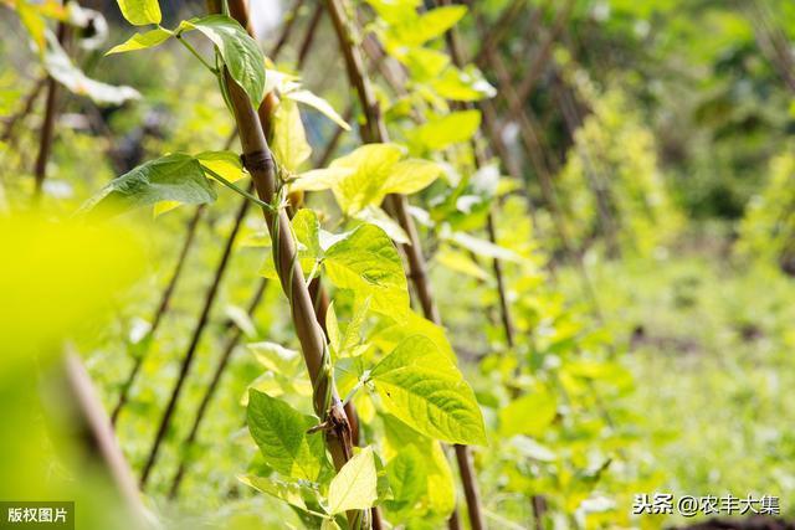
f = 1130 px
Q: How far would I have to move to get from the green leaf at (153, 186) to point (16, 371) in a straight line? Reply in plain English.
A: My estimate is 0.326 m.
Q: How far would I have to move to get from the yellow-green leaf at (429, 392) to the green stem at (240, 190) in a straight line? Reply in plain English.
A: My estimate is 0.214 m.
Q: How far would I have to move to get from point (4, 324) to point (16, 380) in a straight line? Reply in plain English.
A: My estimate is 0.028 m.
